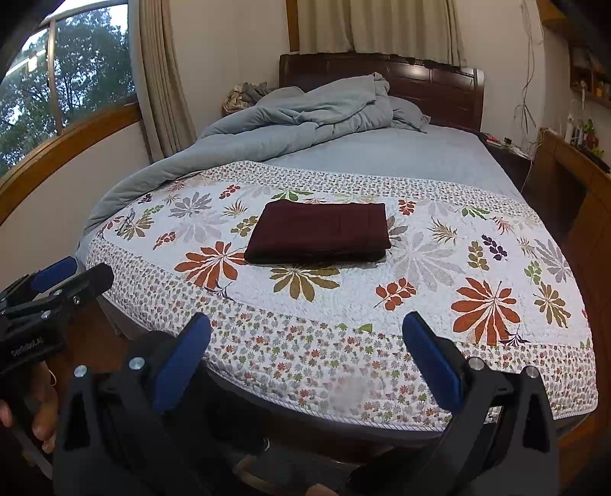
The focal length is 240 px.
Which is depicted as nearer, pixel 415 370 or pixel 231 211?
pixel 415 370

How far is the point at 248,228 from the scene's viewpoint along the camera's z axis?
615mm

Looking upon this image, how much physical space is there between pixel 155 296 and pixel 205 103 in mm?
1834

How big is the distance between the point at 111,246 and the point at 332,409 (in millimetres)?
777

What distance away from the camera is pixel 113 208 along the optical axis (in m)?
0.733

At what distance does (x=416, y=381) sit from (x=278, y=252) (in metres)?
0.365

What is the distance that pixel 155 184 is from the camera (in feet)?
2.683

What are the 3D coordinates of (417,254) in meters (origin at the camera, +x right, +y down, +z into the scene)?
(0.248, 0.007, 0.486)

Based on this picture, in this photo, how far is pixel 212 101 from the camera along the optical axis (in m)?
1.640

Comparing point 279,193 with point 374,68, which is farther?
point 374,68

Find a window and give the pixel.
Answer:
(65,76)

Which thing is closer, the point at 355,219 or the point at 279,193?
the point at 355,219

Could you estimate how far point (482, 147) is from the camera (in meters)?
1.128

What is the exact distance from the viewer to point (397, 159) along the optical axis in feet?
3.053

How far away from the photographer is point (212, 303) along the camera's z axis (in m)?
0.435

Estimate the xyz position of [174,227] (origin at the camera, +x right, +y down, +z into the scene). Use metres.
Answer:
(-0.401, -0.071, 0.627)

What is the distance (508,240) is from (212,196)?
958mm

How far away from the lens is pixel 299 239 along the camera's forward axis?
19.76 inches
